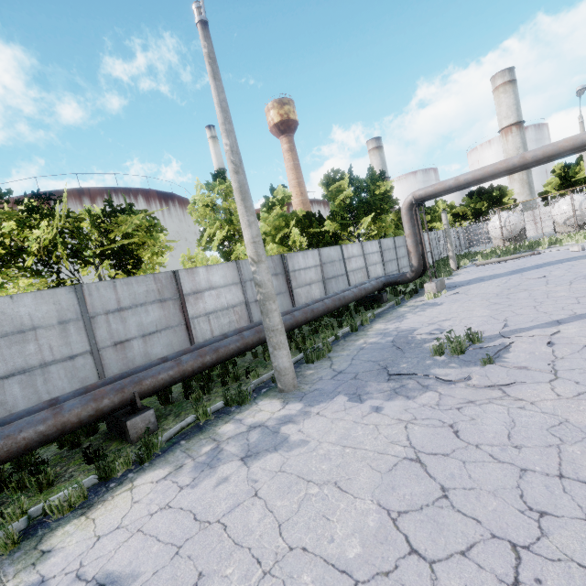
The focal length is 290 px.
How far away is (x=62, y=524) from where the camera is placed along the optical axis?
4.15 m

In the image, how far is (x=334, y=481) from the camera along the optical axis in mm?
3785

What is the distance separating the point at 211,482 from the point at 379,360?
16.1ft

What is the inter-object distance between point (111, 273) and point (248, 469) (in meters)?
13.5

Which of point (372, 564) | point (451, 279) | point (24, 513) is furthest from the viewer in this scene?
point (451, 279)

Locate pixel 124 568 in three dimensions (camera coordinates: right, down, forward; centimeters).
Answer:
(-184, 302, 321)

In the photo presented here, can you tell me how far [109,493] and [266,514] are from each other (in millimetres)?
2864

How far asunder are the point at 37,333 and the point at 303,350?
732 centimetres

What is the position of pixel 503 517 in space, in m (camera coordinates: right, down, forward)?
(2.02, 2.16, 2.81)

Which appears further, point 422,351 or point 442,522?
point 422,351

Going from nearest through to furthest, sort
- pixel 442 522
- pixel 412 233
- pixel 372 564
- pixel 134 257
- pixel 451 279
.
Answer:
1. pixel 372 564
2. pixel 442 522
3. pixel 134 257
4. pixel 412 233
5. pixel 451 279

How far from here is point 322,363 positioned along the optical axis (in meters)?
8.45

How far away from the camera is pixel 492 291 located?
41.5ft

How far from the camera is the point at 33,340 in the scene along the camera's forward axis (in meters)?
7.33

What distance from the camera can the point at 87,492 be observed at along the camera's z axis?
4785 millimetres

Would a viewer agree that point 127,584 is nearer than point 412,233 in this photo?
Yes

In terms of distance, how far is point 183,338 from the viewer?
10289 mm

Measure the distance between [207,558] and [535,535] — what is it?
316cm

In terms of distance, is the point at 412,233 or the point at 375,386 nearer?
the point at 375,386

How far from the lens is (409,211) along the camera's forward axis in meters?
15.1

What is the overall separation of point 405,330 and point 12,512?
9826 mm

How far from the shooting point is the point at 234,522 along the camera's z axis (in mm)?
3492

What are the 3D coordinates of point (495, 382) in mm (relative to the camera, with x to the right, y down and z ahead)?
(3596, 1583, 5195)
